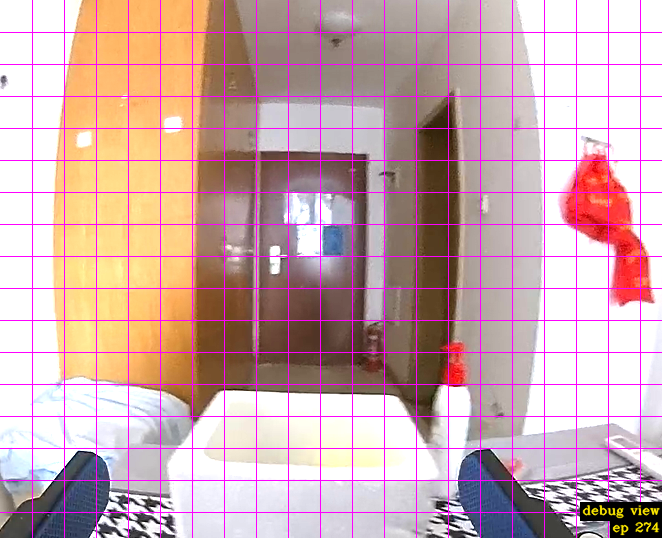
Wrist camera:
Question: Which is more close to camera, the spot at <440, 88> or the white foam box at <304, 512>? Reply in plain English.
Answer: Of the white foam box at <304, 512> and the spot at <440, 88>, the one nearer the lens is the white foam box at <304, 512>.

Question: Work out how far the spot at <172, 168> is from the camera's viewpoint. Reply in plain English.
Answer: The image puts the spot at <172, 168> at a depth of 1.4 m.

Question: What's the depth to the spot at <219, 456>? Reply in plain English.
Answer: Seen from the camera, the spot at <219, 456> lies at a depth of 0.3 m.

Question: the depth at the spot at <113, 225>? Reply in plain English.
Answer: Along the camera's viewing axis, the spot at <113, 225> is 1.4 m out.

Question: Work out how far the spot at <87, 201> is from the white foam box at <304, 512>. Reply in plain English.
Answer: Straight-line distance, the spot at <87, 201> to the white foam box at <304, 512>: 1.5 m.

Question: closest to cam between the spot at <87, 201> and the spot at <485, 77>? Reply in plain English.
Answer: In the depth comparison of the spot at <87, 201> and the spot at <485, 77>, the closer one is the spot at <87, 201>.

